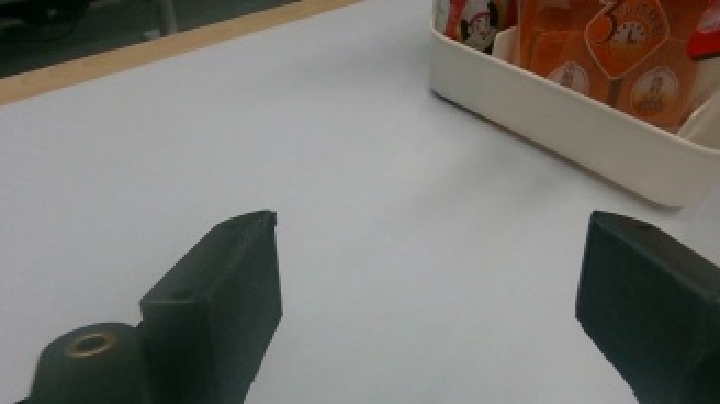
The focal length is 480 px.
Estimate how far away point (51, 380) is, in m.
0.061
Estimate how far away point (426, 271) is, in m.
0.253
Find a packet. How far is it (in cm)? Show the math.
Position in the image: (484, 23)
Edges: (435, 26), (508, 26)
Span in pixels = 508 − 435 = 73 px
Actual span ≈ 5.2 cm
Depth = focal length × actual span / span in pixels = 480 × 5.2 / 73 = 34.2 cm
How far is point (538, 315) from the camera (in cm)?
24.3
